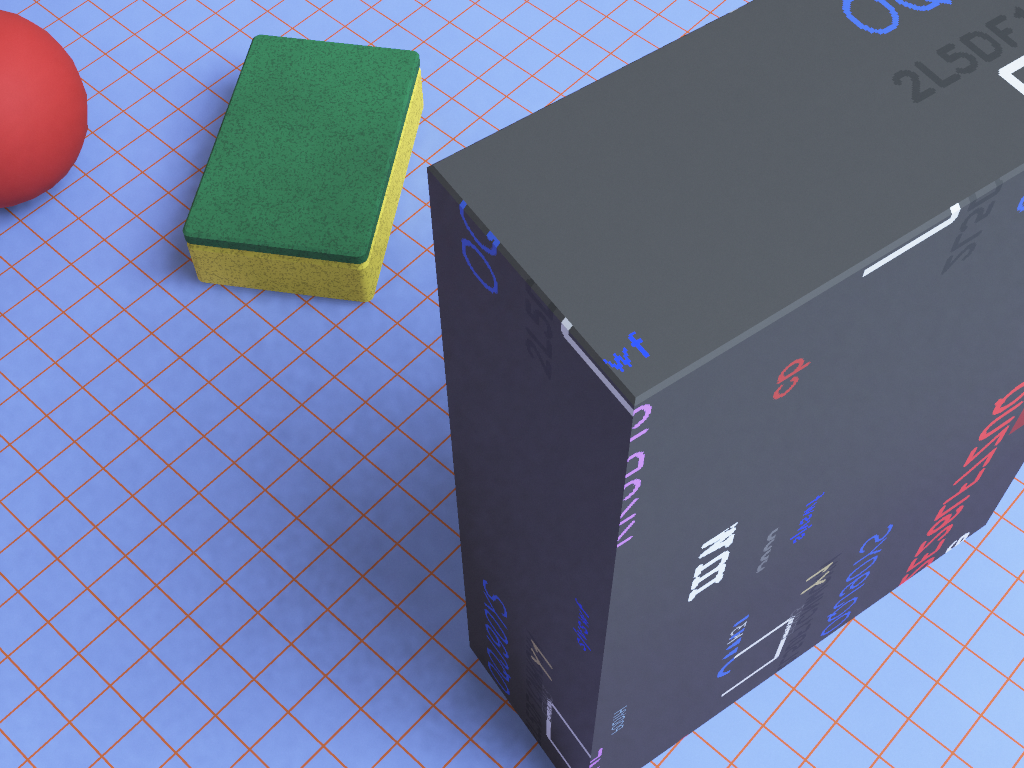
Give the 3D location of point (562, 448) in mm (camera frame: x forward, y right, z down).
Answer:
(249, 9, 12)

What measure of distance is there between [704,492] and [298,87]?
0.30 metres

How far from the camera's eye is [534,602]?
0.32 m

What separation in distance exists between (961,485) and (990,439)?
2.3cm

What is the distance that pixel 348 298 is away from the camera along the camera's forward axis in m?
0.48

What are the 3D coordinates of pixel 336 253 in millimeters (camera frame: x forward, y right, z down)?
(465, -59, -44)

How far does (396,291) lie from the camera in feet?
1.61

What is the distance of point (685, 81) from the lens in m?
0.25

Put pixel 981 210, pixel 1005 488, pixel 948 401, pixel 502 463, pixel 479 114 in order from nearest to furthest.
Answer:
1. pixel 981 210
2. pixel 502 463
3. pixel 948 401
4. pixel 1005 488
5. pixel 479 114

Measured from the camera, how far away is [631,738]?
1.193 feet

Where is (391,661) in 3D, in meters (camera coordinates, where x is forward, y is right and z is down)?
(0.416, -0.036, 0.083)

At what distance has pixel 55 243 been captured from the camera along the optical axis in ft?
1.65

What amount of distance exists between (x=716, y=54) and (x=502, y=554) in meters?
0.13

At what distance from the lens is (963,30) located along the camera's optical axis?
25.3 centimetres

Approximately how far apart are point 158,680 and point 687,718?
0.515 feet

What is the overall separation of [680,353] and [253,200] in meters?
0.29

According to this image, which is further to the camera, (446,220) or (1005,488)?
(1005,488)

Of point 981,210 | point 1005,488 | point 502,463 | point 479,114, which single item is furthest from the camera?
point 479,114

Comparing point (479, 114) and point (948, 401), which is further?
point (479, 114)

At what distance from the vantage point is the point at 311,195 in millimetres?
478

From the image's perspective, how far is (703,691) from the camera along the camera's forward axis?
37.3 centimetres

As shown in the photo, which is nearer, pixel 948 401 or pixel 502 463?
pixel 502 463

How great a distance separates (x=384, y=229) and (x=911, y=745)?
9.61 inches
